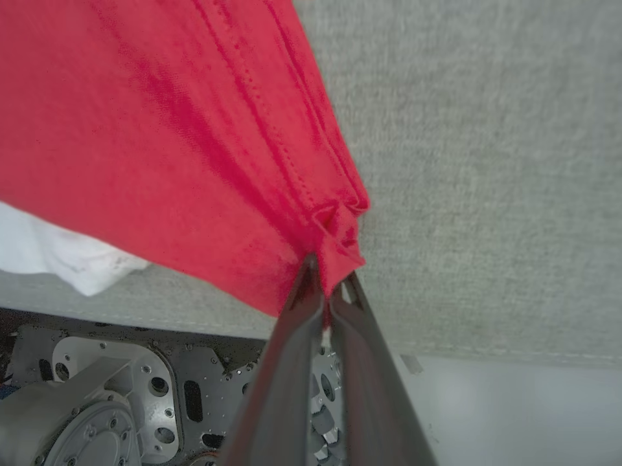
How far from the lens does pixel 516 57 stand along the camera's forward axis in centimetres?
9.0

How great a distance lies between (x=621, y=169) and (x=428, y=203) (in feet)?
0.19

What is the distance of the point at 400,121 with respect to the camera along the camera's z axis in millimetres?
100

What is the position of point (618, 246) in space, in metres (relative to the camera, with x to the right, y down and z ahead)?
(0.101, 0.005, 0.101)

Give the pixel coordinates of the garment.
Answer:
(159, 129)

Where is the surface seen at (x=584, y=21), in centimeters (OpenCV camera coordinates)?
(7.3, -5.7, 8.1)

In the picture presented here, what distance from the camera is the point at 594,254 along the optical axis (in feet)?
0.34

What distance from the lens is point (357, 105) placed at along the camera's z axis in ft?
0.33

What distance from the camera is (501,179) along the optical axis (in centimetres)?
10.2

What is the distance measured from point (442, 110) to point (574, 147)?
0.139ft

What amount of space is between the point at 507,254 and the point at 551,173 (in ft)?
0.10

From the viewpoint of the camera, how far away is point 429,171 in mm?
104

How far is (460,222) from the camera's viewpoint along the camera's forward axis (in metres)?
0.11

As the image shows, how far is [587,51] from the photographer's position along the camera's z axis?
86 millimetres

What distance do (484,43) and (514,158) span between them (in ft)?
0.12
